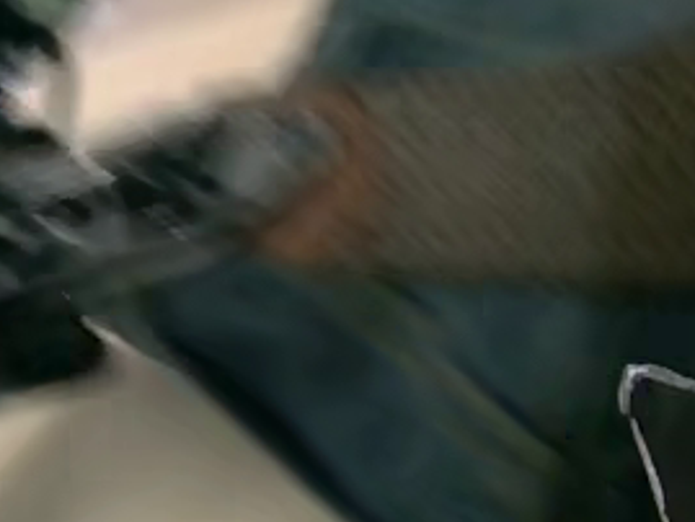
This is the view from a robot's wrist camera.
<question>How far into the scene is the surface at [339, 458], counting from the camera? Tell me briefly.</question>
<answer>From the lens, the surface at [339, 458] is about 20.8 cm away.</answer>
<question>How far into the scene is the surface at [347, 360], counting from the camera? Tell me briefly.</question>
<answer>From the lens, the surface at [347, 360] is about 21.1 cm away.</answer>
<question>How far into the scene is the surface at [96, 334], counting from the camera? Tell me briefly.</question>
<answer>From the lens, the surface at [96, 334] is about 20.0 cm away.</answer>
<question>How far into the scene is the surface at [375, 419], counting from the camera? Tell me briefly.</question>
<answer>From the lens, the surface at [375, 419] is about 20.4 cm away.</answer>
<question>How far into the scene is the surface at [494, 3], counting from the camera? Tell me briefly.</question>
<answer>From the lens, the surface at [494, 3] is about 30.2 cm away.</answer>
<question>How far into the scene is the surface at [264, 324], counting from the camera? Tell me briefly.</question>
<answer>From the lens, the surface at [264, 324] is about 22.0 cm away.</answer>
